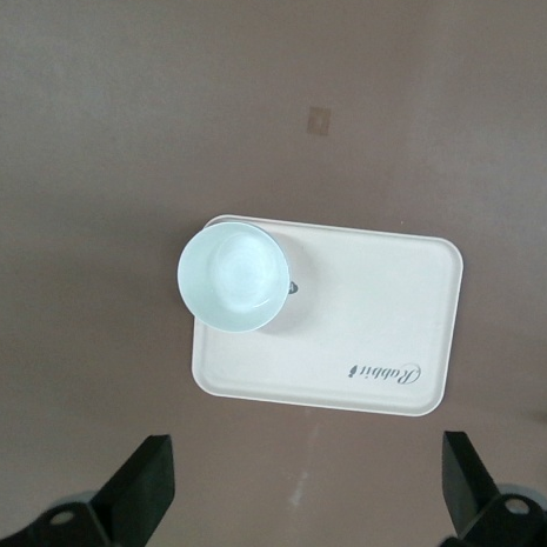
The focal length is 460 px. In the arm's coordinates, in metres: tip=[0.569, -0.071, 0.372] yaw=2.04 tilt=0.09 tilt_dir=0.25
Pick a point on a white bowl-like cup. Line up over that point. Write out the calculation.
White bowl-like cup: at (234, 277)
Spot straight below the gripper: (336, 266)
Gap right in the picture ≈ -0.115 m
Gap up in the picture ≈ -0.007 m
Picture right, in the arm's axes = (cos(yaw), sin(yaw)) = (cos(2.04), sin(2.04)) = (-0.452, 0.892)
Picture up, in the arm's axes = (-sin(yaw), cos(yaw)) = (-0.892, -0.452)
Move = gap right * picture right + gap up * picture up = -0.115 * (-0.452, 0.892) + (-0.007) * (-0.892, -0.452) = (0.058, -0.099) m
Goal = tip + move = (0.569, -0.071) + (0.058, -0.099) = (0.627, -0.170) m
Length of the move = sqrt(0.058^2 + (-0.099)^2) = 0.115 m
Lined up to begin with (within 0.02 m)? 0.115 >= 0.02, so no
